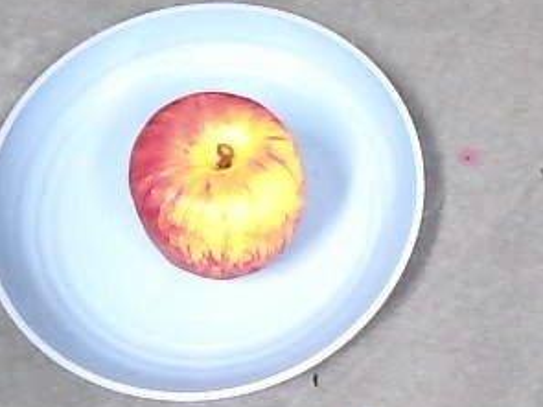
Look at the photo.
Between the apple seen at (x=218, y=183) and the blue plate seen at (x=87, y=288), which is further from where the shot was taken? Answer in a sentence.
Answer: Of the pair the blue plate seen at (x=87, y=288) and the apple seen at (x=218, y=183), the one farther out is the blue plate.
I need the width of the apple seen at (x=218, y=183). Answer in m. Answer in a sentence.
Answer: The real width of the apple seen at (x=218, y=183) is roughly 0.068 m.
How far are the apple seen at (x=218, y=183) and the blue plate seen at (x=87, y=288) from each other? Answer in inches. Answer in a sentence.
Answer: The distance of the apple seen at (x=218, y=183) from the blue plate seen at (x=87, y=288) is about 3.9 in.
